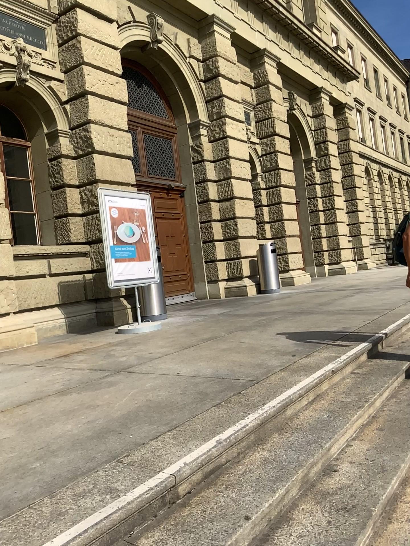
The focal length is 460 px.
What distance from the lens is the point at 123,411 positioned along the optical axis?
8.95 ft

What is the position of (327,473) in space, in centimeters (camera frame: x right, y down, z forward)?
(62, 104, 229)

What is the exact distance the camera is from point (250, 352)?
3992mm

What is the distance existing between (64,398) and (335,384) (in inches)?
76.5

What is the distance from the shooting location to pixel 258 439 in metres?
2.47

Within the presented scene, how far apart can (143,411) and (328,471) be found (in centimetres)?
108

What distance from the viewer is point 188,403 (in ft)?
9.08

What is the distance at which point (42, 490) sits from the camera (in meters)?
1.81

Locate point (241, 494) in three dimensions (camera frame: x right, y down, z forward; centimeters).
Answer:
(16, 95, 190)

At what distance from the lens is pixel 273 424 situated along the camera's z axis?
8.71ft

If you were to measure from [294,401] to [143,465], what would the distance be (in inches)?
51.1

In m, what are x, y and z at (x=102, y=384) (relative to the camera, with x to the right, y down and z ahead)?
(-0.77, 0.88, 3.45)

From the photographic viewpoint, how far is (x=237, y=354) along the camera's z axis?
394cm

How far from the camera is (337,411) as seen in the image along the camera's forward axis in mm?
2787

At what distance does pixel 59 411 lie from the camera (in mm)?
2906
